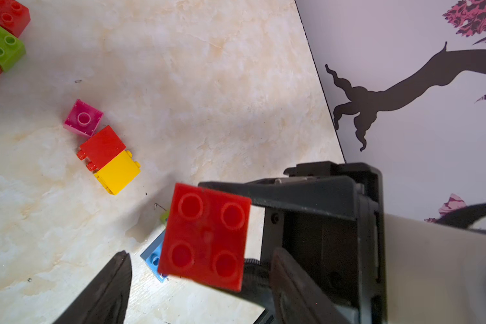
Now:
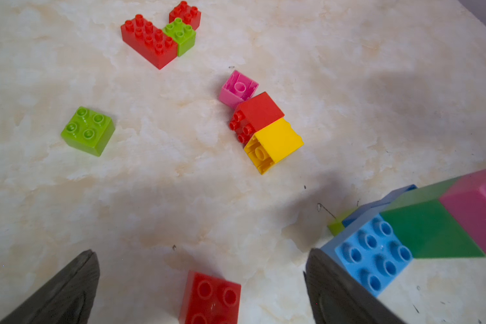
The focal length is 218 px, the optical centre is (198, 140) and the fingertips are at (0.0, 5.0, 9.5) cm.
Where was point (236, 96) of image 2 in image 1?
[80, 131]
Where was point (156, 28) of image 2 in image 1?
out of view
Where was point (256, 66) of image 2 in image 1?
[107, 78]
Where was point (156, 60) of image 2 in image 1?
out of view
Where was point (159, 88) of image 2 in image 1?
out of view
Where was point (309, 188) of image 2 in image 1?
[149, 193]
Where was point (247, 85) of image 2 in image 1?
[91, 115]
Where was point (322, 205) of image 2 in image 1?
[158, 204]
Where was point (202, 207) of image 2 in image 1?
[54, 237]
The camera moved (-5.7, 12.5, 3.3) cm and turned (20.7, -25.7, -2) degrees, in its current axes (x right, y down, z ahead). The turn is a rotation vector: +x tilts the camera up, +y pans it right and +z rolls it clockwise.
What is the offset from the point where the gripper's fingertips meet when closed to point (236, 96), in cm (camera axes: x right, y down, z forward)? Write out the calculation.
Same point in image 1: (80, 131)
Lens distortion: small
With the camera's turn undone = (80, 131) rotated by (-20.7, 25.7, 2) degrees = (185, 207)
Shift in y = 207 - 96 = 111 px
Pixels from centre = 207 - 140 = 67 px
Depth = (focal length * move down - pixels from centre * move ahead) / shift = (218 * 12.5 - 67 * 3.3) / 111 = (2725 - 221.1) / 111 = 2503.9 / 111 = 22.6 cm
Right of the camera ~ 4.0 cm
Down from the camera ~ -4.3 cm
From the fingertips = (right, down, depth) - fingertips = (4.0, -4.3, 22.6) - (0.0, 5.0, 9.5) = (4.0, -9.3, 13.1) cm
If I closed now, would that point be between the fingertips? no
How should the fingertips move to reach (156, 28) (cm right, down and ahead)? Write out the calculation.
Same point in image 1: out of view, so can't triangulate
Estimated depth ~ 26.3 cm
Right of the camera ~ -5.1 cm
Down from the camera ~ -12.7 cm
From the fingertips = (right, down, depth) - fingertips = (-5.1, -12.7, 26.3) - (0.0, 5.0, 9.5) = (-5.1, -17.7, 16.8) cm
If I closed now, would that point be between the fingertips? no
